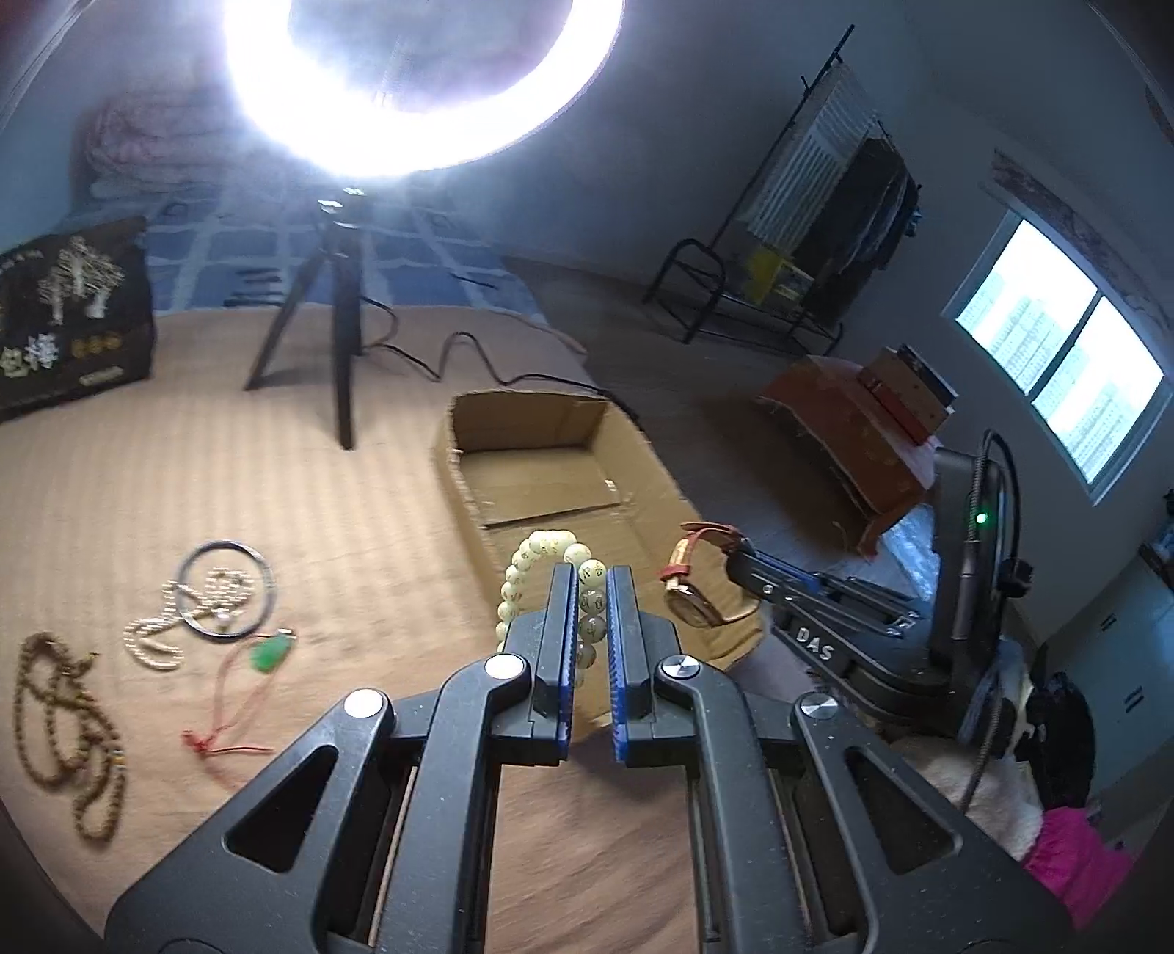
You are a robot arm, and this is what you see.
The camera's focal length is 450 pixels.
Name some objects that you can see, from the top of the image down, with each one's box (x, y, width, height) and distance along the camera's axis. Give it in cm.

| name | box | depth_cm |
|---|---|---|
| black clothes rack | [643, 24, 213, 331] | 271.5 |
| black tripod | [244, 189, 123, 261] | 26.1 |
| cardboard box | [867, 348, 84, 86] | 151.4 |
| cardboard box | [436, 390, 328, 346] | 39.0 |

